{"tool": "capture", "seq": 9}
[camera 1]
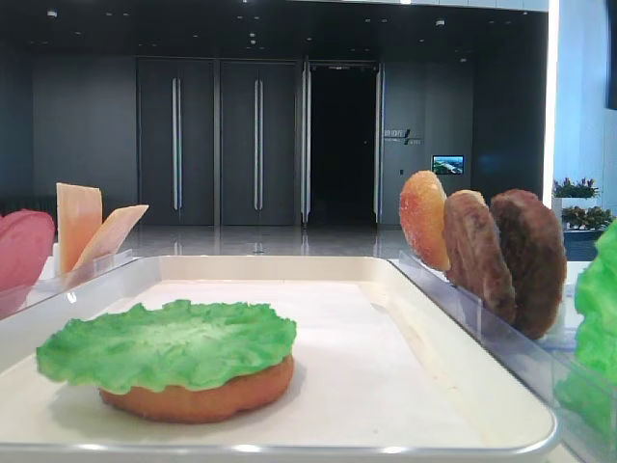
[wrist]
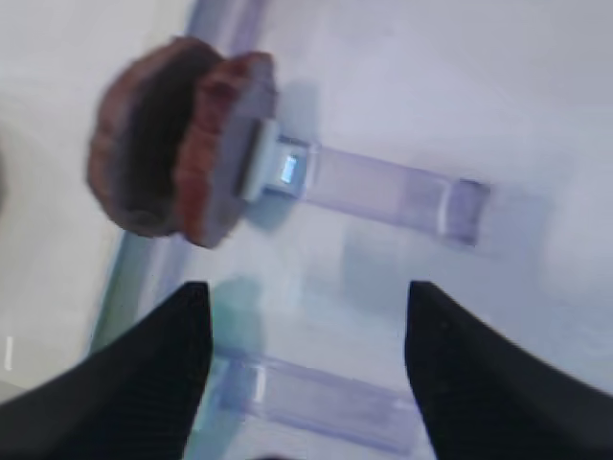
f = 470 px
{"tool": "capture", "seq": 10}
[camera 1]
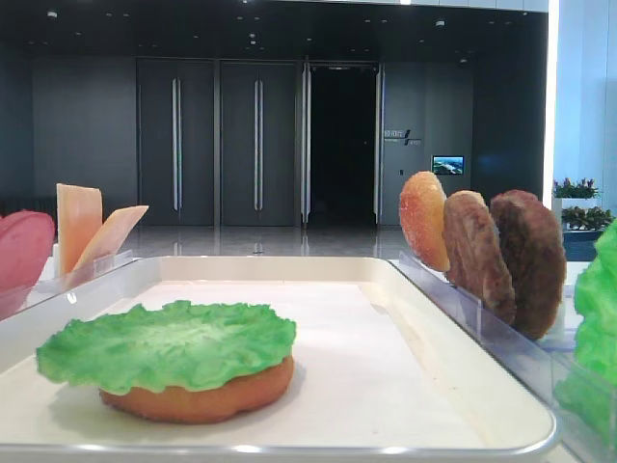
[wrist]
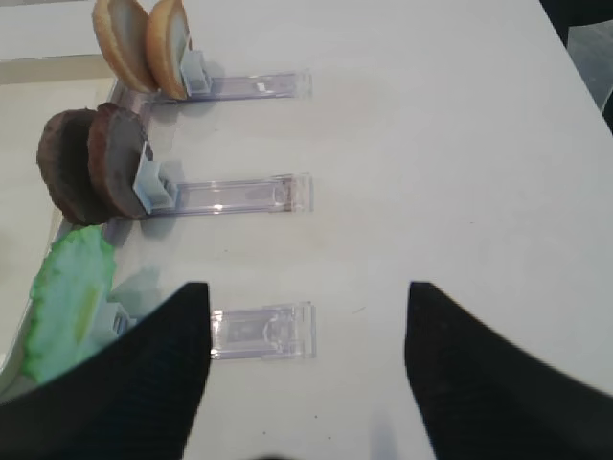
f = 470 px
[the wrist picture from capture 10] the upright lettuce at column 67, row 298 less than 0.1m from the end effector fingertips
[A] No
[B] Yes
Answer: A
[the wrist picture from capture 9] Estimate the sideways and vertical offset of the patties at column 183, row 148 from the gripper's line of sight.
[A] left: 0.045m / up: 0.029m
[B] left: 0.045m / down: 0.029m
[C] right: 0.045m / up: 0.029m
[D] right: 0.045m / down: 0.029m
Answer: A
